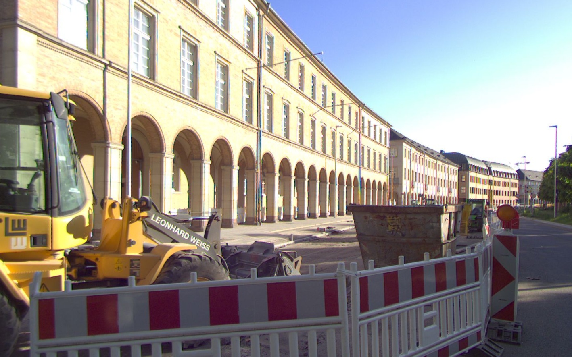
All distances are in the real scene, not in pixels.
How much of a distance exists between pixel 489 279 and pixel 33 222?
5.23 meters

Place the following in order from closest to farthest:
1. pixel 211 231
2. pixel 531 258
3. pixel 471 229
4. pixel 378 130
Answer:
pixel 211 231, pixel 531 258, pixel 471 229, pixel 378 130

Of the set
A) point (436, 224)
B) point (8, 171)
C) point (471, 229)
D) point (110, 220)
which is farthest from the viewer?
point (471, 229)

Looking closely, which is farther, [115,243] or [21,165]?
[115,243]

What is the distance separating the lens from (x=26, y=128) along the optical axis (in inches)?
157

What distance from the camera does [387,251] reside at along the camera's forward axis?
8.18 m

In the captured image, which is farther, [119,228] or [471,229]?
[471,229]

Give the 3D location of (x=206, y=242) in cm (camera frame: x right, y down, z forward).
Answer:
(-110, 85, 543)

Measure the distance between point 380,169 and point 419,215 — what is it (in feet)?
182

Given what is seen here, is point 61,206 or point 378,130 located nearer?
point 61,206

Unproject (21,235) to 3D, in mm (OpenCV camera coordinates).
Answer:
(-2603, 537, 3862)

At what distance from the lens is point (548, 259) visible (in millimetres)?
10941

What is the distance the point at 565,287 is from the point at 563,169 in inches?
2278

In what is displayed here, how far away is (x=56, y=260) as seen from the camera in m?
3.90

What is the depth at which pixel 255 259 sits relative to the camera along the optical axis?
240 inches

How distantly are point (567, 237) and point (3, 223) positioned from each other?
2132cm

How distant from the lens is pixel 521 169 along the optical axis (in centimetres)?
6178

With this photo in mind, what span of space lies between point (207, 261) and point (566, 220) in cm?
3193

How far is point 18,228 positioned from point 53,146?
33.1 inches

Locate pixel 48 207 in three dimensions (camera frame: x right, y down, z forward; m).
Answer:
(-2.39, 0.28, 3.96)

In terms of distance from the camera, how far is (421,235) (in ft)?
25.2

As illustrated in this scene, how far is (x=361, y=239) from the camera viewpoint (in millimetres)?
8328

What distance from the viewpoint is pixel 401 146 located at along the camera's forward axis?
78518 mm
